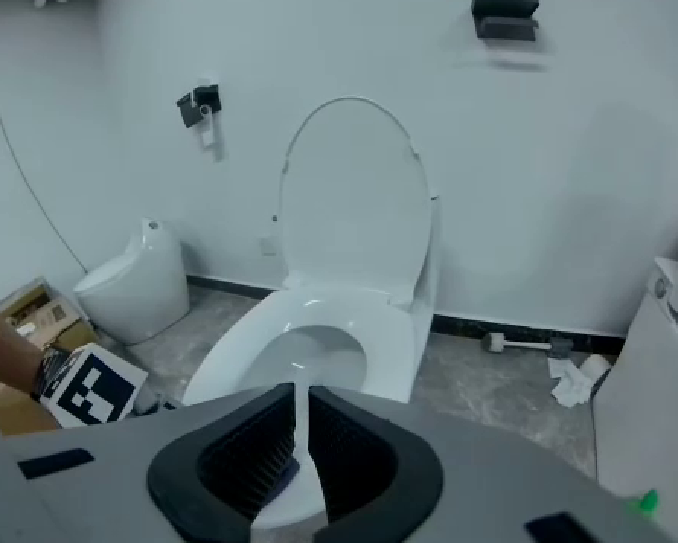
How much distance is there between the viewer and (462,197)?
0.674 m

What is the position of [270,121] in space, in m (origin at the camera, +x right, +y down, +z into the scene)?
(-0.242, -0.570, 0.749)

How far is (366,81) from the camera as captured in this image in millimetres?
592

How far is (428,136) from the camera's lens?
0.621 meters

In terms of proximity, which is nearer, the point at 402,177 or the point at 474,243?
the point at 402,177

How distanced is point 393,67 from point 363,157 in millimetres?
397

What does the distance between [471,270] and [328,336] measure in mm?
576

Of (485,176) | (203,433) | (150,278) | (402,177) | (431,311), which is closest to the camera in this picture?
(203,433)

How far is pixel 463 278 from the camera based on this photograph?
31.35 inches

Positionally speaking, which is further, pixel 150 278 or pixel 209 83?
pixel 150 278

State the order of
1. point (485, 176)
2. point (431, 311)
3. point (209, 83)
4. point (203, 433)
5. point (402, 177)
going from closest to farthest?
point (203, 433)
point (402, 177)
point (431, 311)
point (485, 176)
point (209, 83)

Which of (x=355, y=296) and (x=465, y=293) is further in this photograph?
(x=465, y=293)

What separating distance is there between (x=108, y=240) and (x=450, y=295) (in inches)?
80.62

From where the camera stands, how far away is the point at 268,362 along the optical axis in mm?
439

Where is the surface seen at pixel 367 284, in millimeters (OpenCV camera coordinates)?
(66, 29, 523)

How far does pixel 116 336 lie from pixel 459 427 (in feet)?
4.909

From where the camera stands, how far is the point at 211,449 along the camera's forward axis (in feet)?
0.170

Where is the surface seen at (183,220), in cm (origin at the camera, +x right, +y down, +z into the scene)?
(-94.7, -32.3, 119.9)

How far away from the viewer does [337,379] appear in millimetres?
561

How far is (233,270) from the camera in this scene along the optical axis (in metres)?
1.236

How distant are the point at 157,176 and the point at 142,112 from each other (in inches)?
16.26

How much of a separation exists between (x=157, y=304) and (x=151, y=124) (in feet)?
3.443

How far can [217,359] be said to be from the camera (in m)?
0.376
